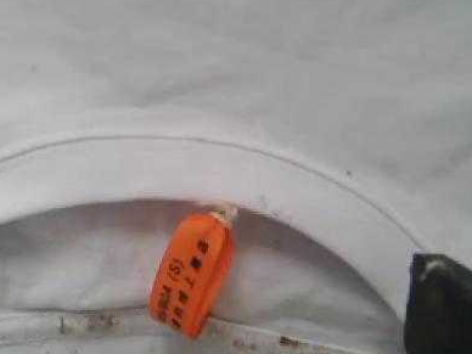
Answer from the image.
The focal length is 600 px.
1. How wide should I open the fingers to get around the orange neck tag?
0.7 inches
2. How far back from the lens is the orange neck tag?
6.0 inches
3. What's your best estimate of how long the orange neck tag is?
1.4 inches
4. distance from camera to the ribbed collar?
6.5 inches
